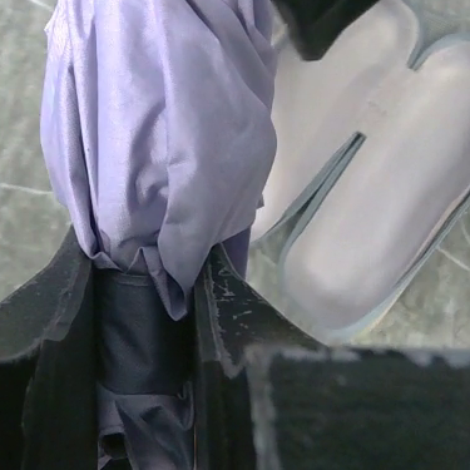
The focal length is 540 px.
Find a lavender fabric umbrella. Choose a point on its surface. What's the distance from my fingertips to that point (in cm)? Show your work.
Where the fingertips would meet: pixel (155, 236), depth ~ 14.9 cm
Lavender fabric umbrella: pixel (154, 124), depth ~ 10.7 cm
Forward = object depth - fingertip depth = 10.7 - 14.9 = -4.2 cm
Right of the fingertips ~ 0.1 cm
Down from the fingertips ~ -2.7 cm
Distance = sqrt(forward**2 + right**2 + down**2) = sqrt((-4.2)**2 + 0.1**2 + (-2.7)**2) = 5.0 cm
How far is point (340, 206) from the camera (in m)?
0.34
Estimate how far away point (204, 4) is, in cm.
11.1
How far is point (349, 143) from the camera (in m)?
0.35
